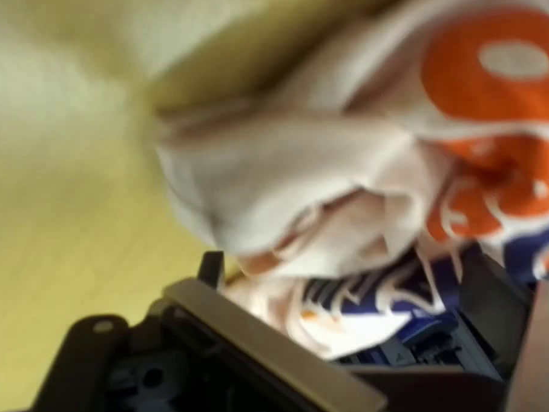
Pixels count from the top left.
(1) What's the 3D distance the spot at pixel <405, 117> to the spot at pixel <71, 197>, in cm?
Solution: Estimated: 11.8 centimetres.
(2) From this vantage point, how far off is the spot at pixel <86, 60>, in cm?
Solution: It's about 11.9 centimetres away.
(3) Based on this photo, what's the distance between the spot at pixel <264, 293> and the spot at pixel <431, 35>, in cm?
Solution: The distance is about 16.4 centimetres.
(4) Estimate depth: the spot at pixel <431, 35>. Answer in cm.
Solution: The depth is 14.0 centimetres.
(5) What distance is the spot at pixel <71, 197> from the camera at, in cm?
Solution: It's about 16.0 centimetres away.
